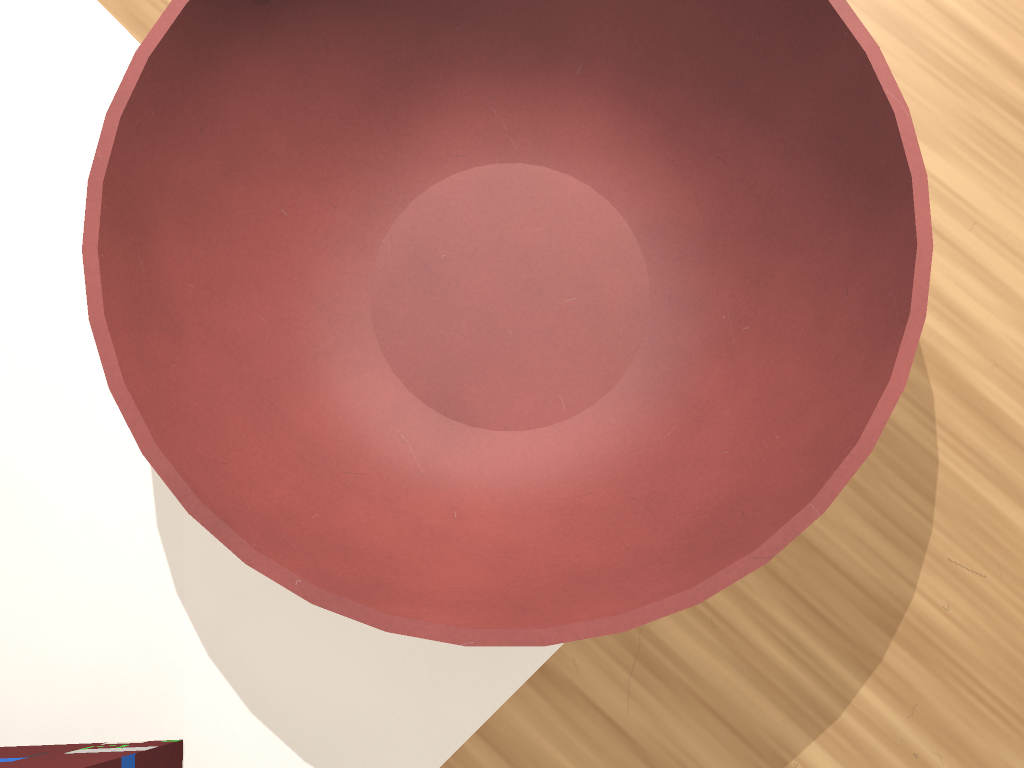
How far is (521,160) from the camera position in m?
0.277

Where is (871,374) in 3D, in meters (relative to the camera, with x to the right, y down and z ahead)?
(0.068, -0.002, 0.218)

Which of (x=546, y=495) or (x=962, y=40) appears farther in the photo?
(x=962, y=40)

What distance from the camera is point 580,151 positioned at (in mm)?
276

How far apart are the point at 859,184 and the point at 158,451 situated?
0.148 meters

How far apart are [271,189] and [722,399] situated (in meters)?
0.112

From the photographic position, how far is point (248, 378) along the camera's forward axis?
24.7 centimetres

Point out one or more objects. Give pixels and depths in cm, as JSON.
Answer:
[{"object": "bowl", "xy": [507, 294], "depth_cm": 27.0}]

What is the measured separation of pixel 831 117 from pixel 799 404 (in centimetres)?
6.0

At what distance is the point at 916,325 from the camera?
0.698 feet

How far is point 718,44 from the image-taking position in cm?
25.3

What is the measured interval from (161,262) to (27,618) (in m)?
0.089

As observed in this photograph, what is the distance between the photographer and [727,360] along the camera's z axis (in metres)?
0.256

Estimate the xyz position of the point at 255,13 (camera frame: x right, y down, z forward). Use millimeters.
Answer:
(-54, -79, 244)

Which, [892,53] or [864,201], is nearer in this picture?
[864,201]

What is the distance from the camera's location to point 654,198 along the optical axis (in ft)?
0.894

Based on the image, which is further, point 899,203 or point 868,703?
point 868,703

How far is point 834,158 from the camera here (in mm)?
240
